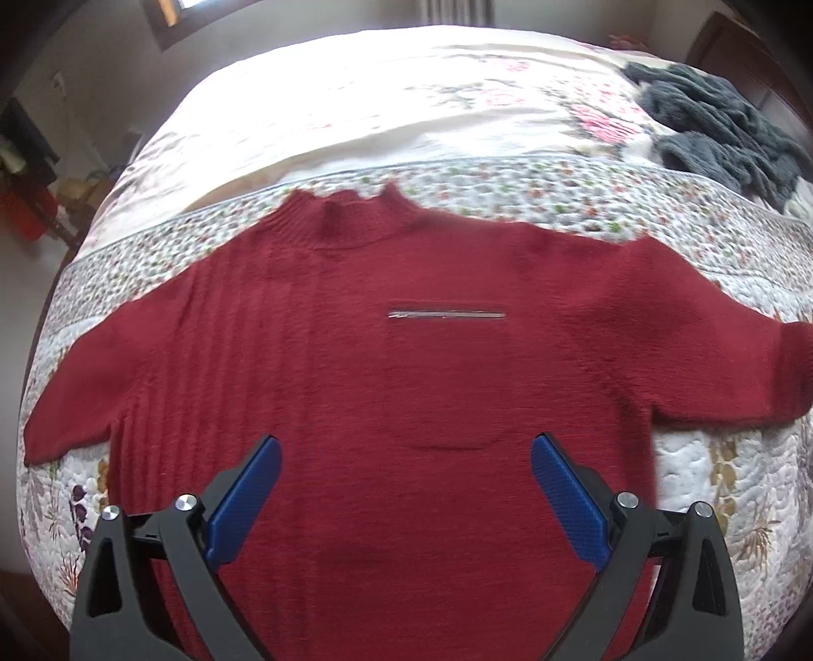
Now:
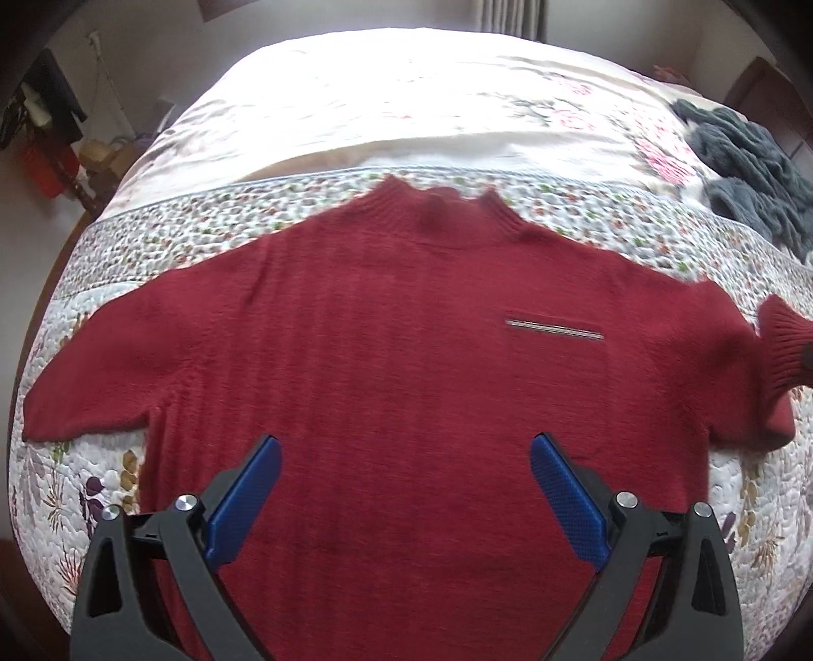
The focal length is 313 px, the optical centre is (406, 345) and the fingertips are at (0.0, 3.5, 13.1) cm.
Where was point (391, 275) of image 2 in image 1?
[288, 284]
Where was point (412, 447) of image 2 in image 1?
[295, 440]
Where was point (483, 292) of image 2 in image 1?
[370, 286]
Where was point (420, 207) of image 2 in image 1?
[318, 214]
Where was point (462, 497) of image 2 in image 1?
[341, 488]
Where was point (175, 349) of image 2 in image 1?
[129, 370]
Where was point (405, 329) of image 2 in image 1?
[295, 332]
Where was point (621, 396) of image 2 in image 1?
[526, 378]
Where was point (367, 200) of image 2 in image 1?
[273, 216]
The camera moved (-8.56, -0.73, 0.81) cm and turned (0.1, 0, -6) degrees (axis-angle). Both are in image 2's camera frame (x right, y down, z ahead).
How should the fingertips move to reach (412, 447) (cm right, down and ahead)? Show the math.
Same point in image 1: (295, 440)
Lens distortion: too large to triangulate
Depth by eye ≈ 19.1 cm
Right of the camera ≈ 0.4 cm
Down from the camera ≈ 6.5 cm
From the fingertips = (right, down, depth) - fingertips = (0.4, 6.5, 19.1) - (0.0, 3.5, 13.1) = (0.4, 3.0, 6.0) cm
Between the fingers? no
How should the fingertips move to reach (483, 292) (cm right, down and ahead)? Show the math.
Same point in image 1: (370, 286)
Lens distortion: small
Without the rotation = (370, 286) rotated by (-0.1, 0, 6) degrees = (376, 283)
Disparity in x = 376 - 483 = -107 px
Pixels from centre = 376 - 406 = -30 px
Depth = (focal length · move right - pixels from centre · move ahead) / disparity = (313 · (-8.56) - (-30) · 0.81) / (-107) = (-2679.28 - (-24.3)) / (-107) = -2654.98 / (-107) = 24.8 cm
Right of the camera ≈ 6.4 cm
Down from the camera ≈ -4.4 cm
From the fingertips = (right, down, depth) - fingertips = (6.4, -4.4, 24.8) - (0.0, 3.5, 13.1) = (6.4, -7.9, 11.7) cm
Between the fingers? no
